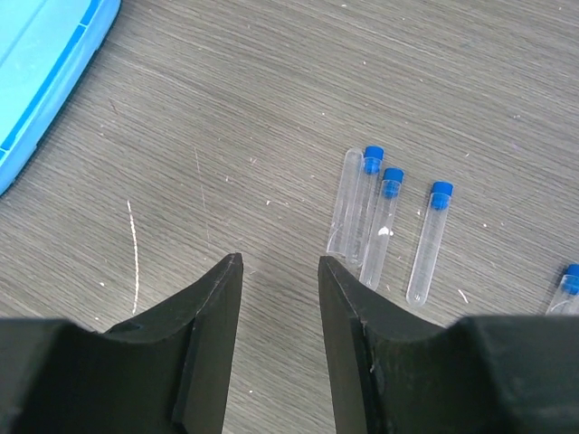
I'm checking: the blue tray at x=45, y=72 further than 600 mm from the camera?
=> no
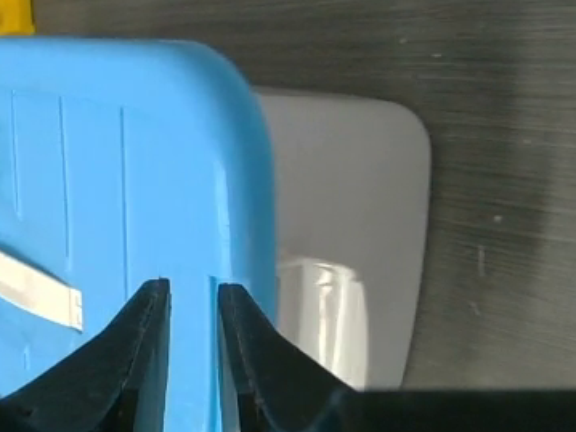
I'm checking: point x=535, y=204 further than 800 mm from the camera?
=> no
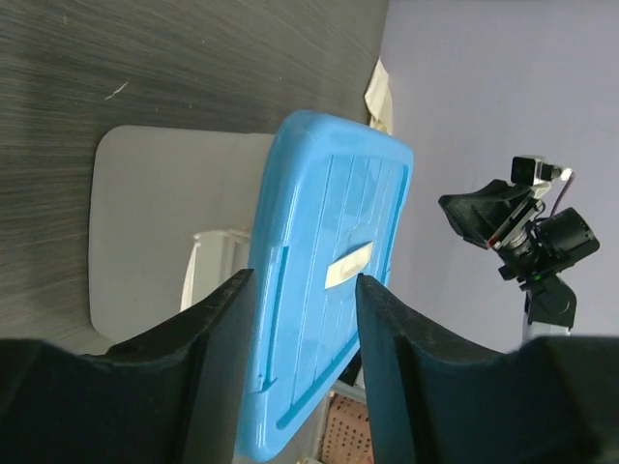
I'm checking: the box at x=329, y=290 further than 660 mm from the camera?
=> no
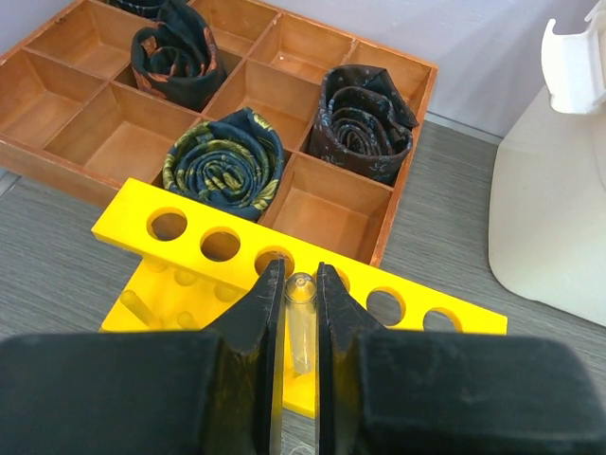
I'm checking: point x=74, y=160 further than 700 mm from the camera?
=> no
